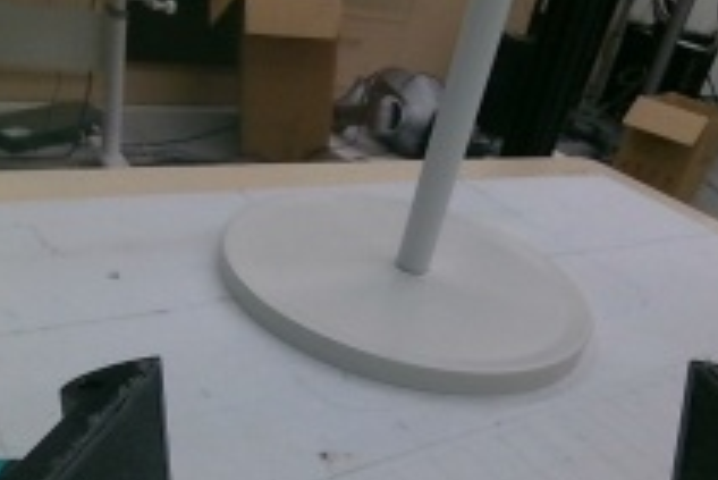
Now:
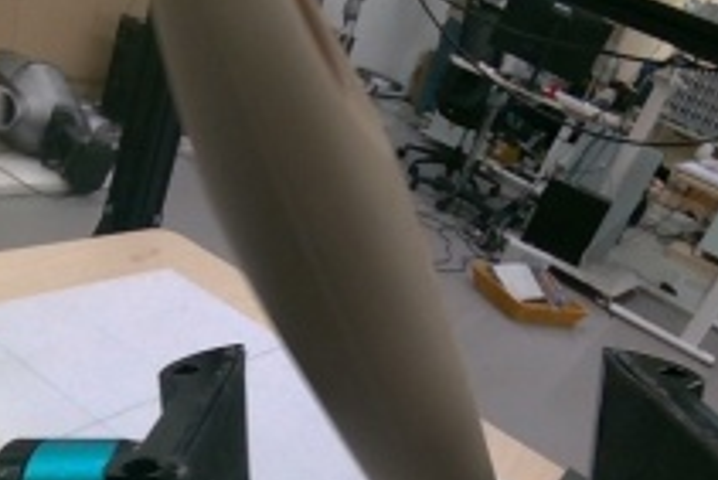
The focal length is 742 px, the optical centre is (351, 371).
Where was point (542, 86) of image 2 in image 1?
out of view
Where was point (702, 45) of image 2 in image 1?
out of view
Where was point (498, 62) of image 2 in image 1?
out of view
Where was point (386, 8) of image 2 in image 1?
out of view
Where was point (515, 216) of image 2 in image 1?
out of view
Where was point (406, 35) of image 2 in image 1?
out of view
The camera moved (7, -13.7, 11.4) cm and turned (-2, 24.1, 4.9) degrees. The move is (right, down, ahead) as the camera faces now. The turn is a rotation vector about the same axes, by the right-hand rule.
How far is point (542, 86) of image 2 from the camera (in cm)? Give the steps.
Same point in image 1: out of view, so can't triangulate
Depth ≈ 400.6 cm
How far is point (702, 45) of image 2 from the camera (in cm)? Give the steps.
Same point in image 1: out of view, so can't triangulate
Depth ≈ 92.4 cm
